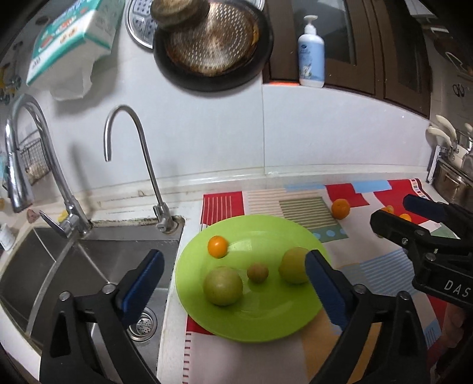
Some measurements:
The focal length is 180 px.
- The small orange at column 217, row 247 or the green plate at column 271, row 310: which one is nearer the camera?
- The green plate
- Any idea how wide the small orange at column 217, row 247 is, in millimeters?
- 31 mm
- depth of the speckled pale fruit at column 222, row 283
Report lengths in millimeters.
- 190 mm
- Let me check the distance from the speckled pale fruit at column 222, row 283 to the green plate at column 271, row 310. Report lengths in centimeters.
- 7.3 cm
